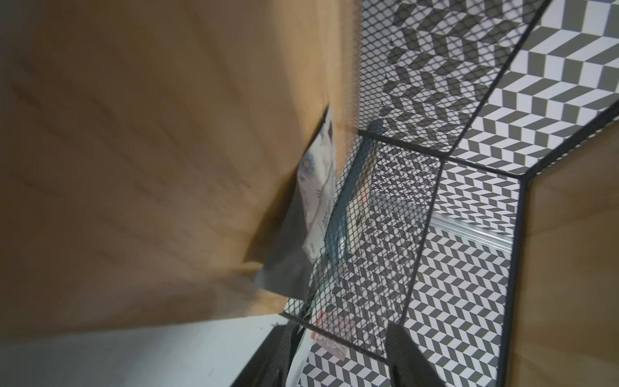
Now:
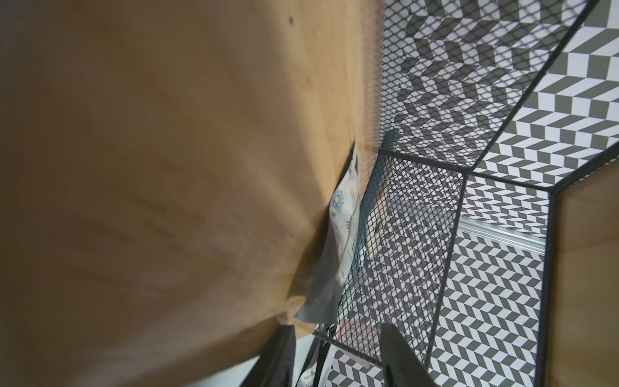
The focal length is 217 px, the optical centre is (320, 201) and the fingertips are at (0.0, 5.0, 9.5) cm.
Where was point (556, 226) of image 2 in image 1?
[525, 212]
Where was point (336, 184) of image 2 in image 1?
[306, 147]
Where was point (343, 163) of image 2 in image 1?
[315, 126]
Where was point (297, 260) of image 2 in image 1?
[258, 220]
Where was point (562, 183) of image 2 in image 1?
[532, 170]
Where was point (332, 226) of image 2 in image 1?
[300, 190]
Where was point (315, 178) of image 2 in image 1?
[278, 124]
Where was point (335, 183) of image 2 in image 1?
[305, 144]
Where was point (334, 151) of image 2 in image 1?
[304, 105]
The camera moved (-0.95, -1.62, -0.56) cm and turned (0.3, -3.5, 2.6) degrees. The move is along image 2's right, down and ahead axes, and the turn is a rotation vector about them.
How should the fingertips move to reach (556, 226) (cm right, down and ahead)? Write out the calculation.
Match in image 1: (525, 212)
Lens distortion: small
Without the rotation = (525, 212) rotated by (-0.3, 3.5, -2.6) degrees = (552, 204)
Disparity in y = 204 - 226 = -22 px
Pixels from centre = 204 - 201 = 3 px
Depth = (focal length * move down - pixels from centre * move ahead) / disparity = (217 * (-1.62) - 3 * (-0.56)) / (-22) = (-351.54 - (-1.68)) / (-22) = -349.86 / (-22) = 15.9 cm
Right of the camera ~ 17.4 cm
Down from the camera ~ 1.6 cm
From the fingertips = (right, down, depth) - fingertips = (17.4, 1.6, 15.9) - (0.0, 5.0, 9.5) = (17.4, -3.4, 6.4) cm
Between the fingers? no
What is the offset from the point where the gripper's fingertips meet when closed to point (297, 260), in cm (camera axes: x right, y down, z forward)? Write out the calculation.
Match in image 1: (258, 220)
Lens distortion: small
Without the rotation = (258, 220) rotated by (-0.3, 3.5, -2.6) degrees = (273, 223)
Disparity in y = 223 - 260 = -37 px
Pixels from centre = 223 - 201 = 22 px
Depth = (focal length * move down - pixels from centre * move ahead) / disparity = (217 * (-1.62) - 22 * (-0.56)) / (-37) = (-351.54 - (-12.32)) / (-37) = -339.22 / (-37) = 9.2 cm
Right of the camera = (x - centre x) * depth / focal length = (297 - 320) * 9.2 / 217 = -1.0 cm
Down from the camera = (y - centre y) * depth / focal length = (260 - 201) * 9.2 / 217 = 2.5 cm
From the fingertips = (right, down, depth) - fingertips = (-1.0, 2.5, 9.2) - (0.0, 5.0, 9.5) = (-1.0, -2.5, -0.3) cm
Between the fingers? no
